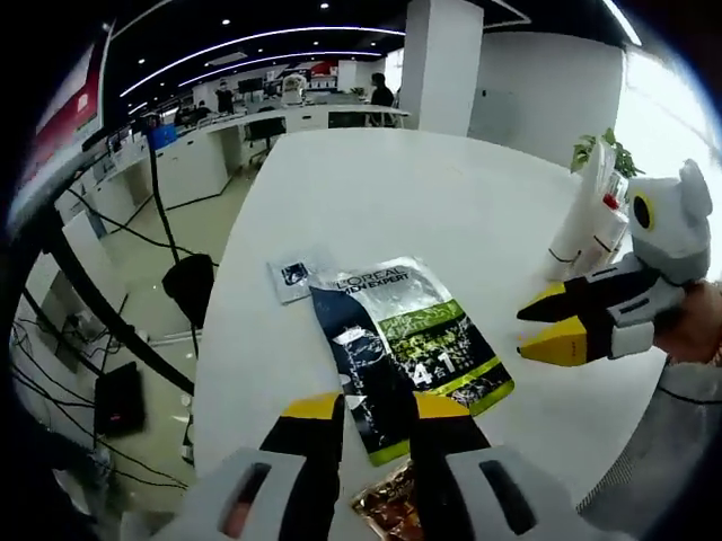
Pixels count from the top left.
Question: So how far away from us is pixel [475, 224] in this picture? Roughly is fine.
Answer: 31 cm

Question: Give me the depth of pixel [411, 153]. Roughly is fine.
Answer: 55 cm

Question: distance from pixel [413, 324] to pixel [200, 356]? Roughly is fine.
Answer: 18 cm

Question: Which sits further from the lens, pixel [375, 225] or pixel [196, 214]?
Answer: pixel [196, 214]

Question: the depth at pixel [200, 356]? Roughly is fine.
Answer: 15 cm

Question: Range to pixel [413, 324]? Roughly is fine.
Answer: 19 cm

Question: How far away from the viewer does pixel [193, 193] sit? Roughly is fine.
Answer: 184 cm

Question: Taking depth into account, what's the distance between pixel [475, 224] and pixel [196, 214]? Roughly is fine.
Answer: 238 cm

